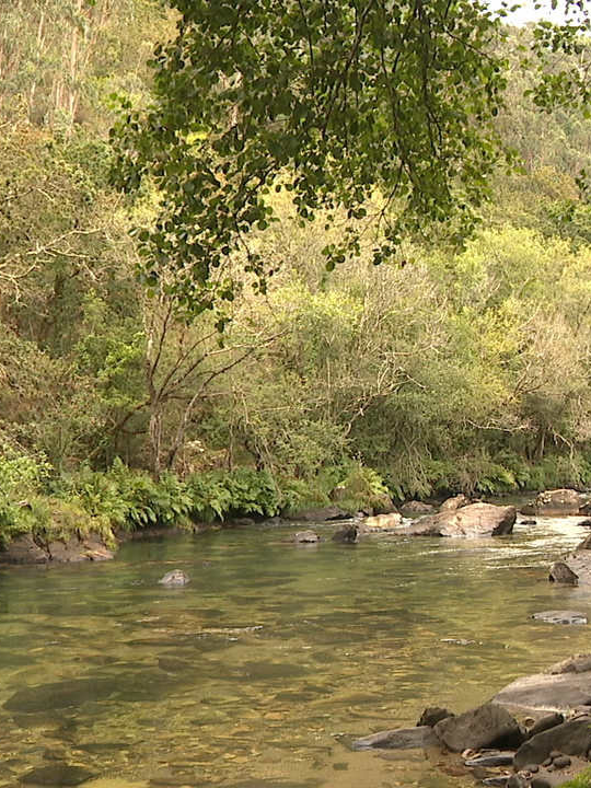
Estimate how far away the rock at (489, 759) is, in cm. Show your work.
Opposite edges: (465, 760), (514, 758)
Actual size ≈ 36.1 cm
Size in pixels = √((514 - 465)² + (760 - 758)²) = 49 px
Focal length ≈ 1190 px
Distance = focal length · actual size / size in pixels = 1190 · 36.1 / 49 = 876.7 cm
